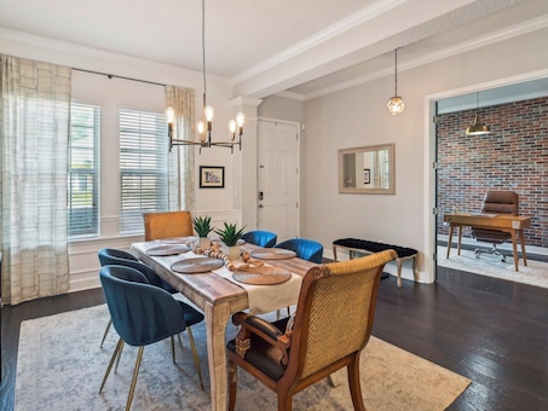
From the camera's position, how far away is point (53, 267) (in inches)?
151

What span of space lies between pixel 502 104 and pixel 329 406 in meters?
6.72

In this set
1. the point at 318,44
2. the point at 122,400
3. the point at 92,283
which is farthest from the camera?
the point at 92,283

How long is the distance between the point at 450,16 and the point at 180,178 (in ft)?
11.8

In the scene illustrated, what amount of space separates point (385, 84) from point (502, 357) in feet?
11.9

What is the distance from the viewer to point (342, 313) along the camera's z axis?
1.64 metres

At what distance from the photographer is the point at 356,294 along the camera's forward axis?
1.67 m

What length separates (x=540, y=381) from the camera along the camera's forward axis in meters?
2.30

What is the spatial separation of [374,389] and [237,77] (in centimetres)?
437

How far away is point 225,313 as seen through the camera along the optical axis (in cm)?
175

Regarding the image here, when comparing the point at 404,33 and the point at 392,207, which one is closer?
the point at 404,33

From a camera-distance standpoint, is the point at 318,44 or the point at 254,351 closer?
the point at 254,351

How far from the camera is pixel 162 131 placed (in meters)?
4.52

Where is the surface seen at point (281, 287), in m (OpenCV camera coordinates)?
(0.04, 0.48, 1.96)

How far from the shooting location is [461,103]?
5959mm

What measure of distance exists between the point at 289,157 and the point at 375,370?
405cm

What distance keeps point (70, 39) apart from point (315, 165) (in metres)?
4.06

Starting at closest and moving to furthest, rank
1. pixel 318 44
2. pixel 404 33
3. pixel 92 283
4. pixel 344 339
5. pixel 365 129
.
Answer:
1. pixel 344 339
2. pixel 404 33
3. pixel 318 44
4. pixel 92 283
5. pixel 365 129

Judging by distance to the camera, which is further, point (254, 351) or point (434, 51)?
point (434, 51)

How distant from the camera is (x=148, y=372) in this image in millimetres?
2419

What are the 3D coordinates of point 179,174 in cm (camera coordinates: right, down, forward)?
(-133, -45, 457)

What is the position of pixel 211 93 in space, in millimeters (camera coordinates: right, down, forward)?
(-969, -1738, 4920)

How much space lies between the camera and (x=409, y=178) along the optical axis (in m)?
4.49
